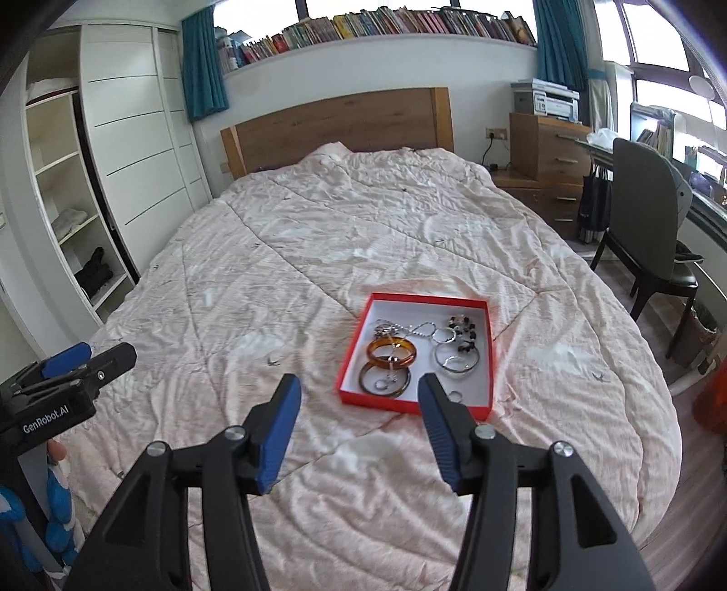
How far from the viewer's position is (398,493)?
259 mm

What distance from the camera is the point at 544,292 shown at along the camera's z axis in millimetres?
455

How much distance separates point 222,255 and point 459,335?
75.3 cm

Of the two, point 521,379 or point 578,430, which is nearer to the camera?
point 578,430

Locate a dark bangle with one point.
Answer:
(385, 381)

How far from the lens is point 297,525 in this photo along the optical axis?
0.772 feet

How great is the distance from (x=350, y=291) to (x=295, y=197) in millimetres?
806

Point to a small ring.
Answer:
(455, 397)

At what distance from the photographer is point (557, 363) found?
1.106 ft

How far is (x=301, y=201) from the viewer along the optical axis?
1.113m

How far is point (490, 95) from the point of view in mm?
1326

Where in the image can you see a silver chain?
[411,328]

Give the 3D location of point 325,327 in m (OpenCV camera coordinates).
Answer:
(-0.060, 0.038, 0.486)

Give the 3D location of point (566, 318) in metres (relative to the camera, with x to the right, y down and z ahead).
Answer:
(0.365, 0.022, 0.394)

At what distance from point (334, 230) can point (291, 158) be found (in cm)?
121.0

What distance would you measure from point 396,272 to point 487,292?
7.79 inches

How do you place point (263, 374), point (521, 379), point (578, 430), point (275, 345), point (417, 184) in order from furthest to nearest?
point (417, 184), point (275, 345), point (263, 374), point (521, 379), point (578, 430)

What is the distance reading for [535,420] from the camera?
0.942ft

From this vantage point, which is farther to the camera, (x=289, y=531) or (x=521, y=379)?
(x=521, y=379)

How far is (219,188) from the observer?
1855 mm
